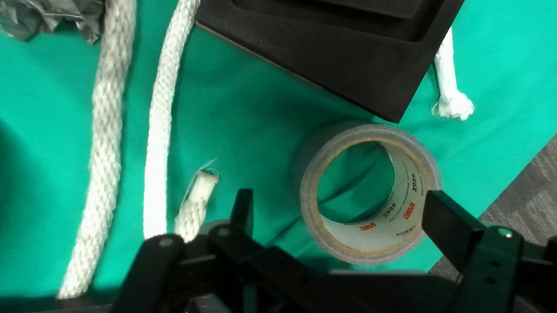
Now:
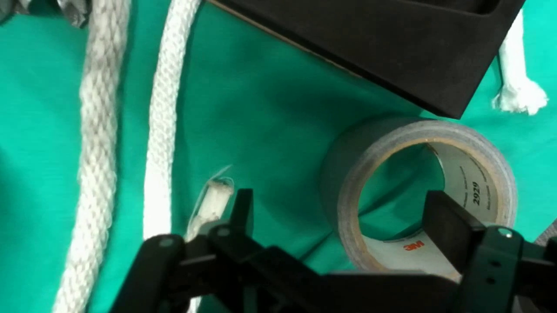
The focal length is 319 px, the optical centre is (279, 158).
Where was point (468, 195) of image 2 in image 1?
[409, 185]
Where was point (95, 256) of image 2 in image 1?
[102, 233]
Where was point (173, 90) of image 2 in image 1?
[169, 96]
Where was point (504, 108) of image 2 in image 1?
[441, 114]
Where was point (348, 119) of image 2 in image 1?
[314, 122]
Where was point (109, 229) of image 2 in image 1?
[113, 211]
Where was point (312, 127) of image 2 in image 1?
[284, 128]
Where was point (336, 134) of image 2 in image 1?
[303, 134]
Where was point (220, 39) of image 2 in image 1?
[208, 55]
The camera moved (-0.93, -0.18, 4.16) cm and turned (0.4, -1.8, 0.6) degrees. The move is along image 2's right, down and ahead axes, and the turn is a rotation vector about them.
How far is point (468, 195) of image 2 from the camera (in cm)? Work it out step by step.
Match in image 1: (409, 185)
Lens distortion: small
With the camera's turn undone = (409, 185) rotated by (-0.4, 1.8, -0.6) degrees = (421, 186)
Parallax in x = 421 - 468 = -47 px
Pixels from centre = 421 - 279 = 142 px
Depth = (focal length * move right - pixels from centre * move ahead) / parallax = (319 * (-0.93) - 142 * 4.16) / (-47) = (-296.67 - 590.72) / (-47) = -887.39 / (-47) = 18.9 cm
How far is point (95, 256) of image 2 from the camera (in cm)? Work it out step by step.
Match in image 1: (102, 233)
Lens distortion: small
With the camera's turn undone = (102, 233) rotated by (-0.4, 1.8, -0.6) degrees = (115, 236)
Parallax in x = 115 - 95 = 20 px
Pixels from centre = 115 - 279 = -164 px
Depth = (focal length * move right - pixels from centre * move ahead) / parallax = (319 * (-0.93) - (-164) * 4.16) / 20 = (-296.67 - (-682.24)) / 20 = 385.57 / 20 = 19.3 cm
